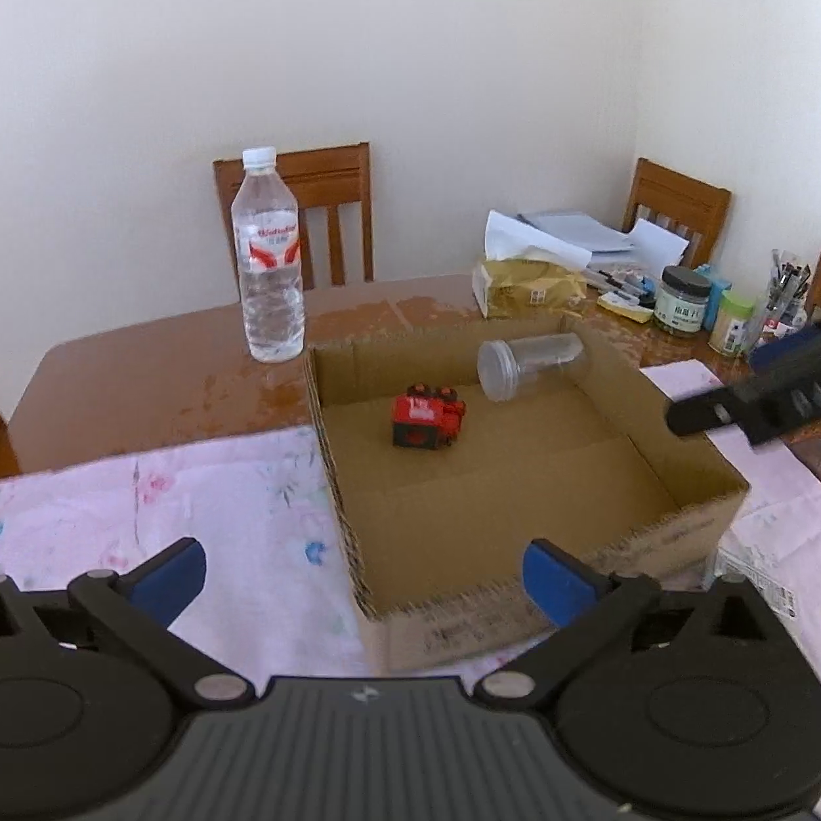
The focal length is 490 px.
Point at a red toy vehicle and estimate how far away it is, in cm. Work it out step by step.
Position in the image: (426, 417)
Endpoints: (393, 413), (461, 419)
Apparent span = sqrt((461 - 393)^2 + (419 - 413)^2) = 68 px
Physical span: about 5.2 cm
Depth = focal length * physical span / apparent span = 490 * 5.2 / 68 = 37.5 cm
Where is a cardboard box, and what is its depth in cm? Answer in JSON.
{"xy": [579, 464], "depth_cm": 34.5}
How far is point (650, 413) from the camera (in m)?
0.33
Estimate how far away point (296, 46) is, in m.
0.91
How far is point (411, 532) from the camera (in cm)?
30.7
